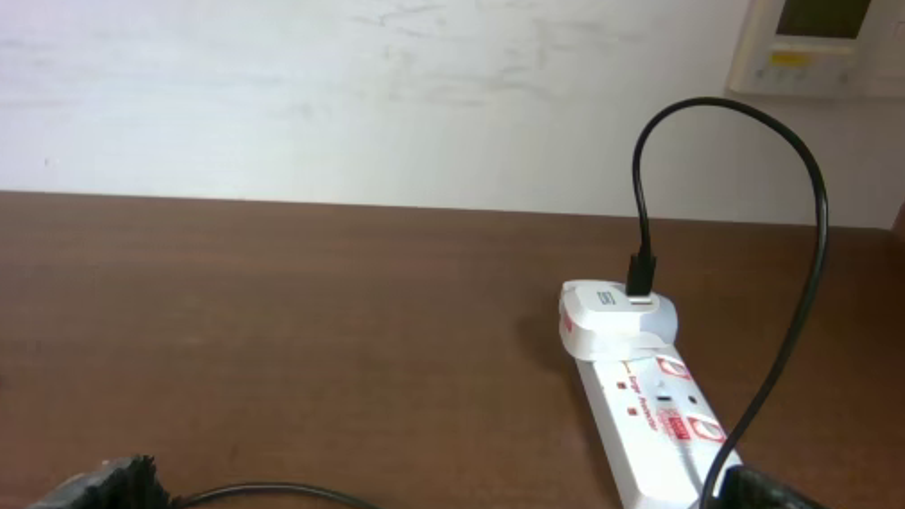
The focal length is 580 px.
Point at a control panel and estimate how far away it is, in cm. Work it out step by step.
Position in the image: (832, 18)
Opposite edges: (744, 25), (893, 25)
Apparent size = 893 - 744 = 149 px
Physical size: about 13.9 cm
Depth = focal length * physical size / apparent size = 580 * 13.9 / 149 = 54.1 cm
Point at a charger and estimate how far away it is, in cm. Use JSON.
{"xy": [323, 495], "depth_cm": 29.5}
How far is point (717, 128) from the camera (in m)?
0.592
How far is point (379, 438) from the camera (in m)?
0.335
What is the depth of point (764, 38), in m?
0.535
